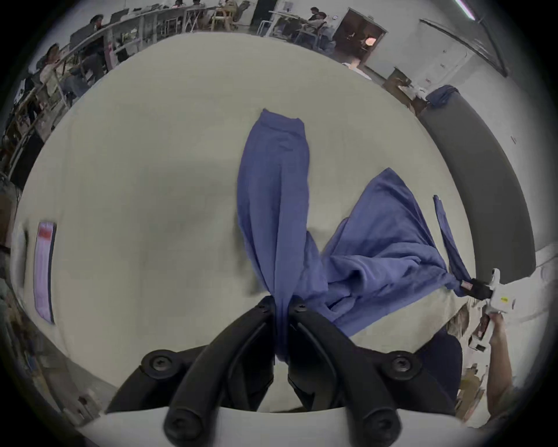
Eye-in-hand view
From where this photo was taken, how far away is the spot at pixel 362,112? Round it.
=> 0.42 meters
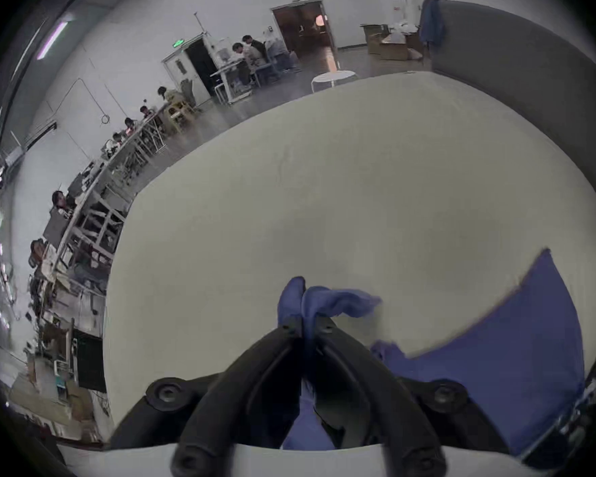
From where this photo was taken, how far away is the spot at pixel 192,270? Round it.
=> 0.42 meters
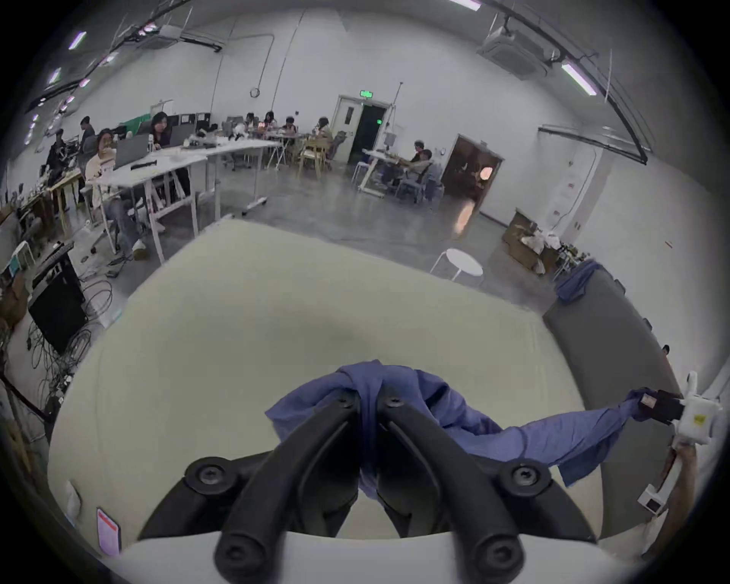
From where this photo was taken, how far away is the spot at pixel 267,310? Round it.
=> 0.61 meters
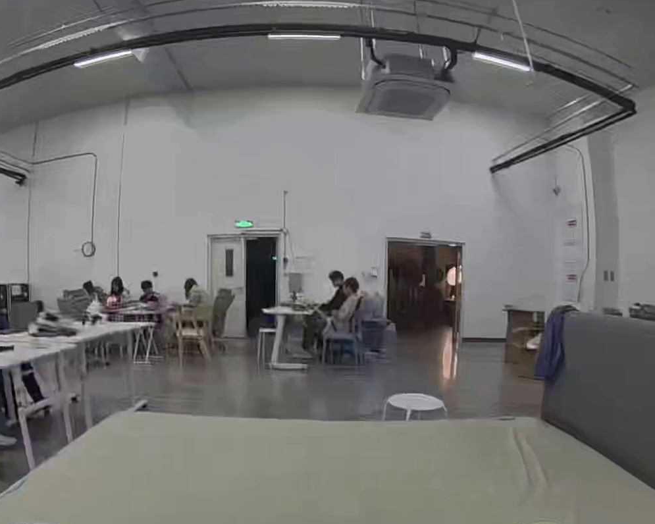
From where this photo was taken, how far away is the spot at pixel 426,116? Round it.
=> 4.66 meters
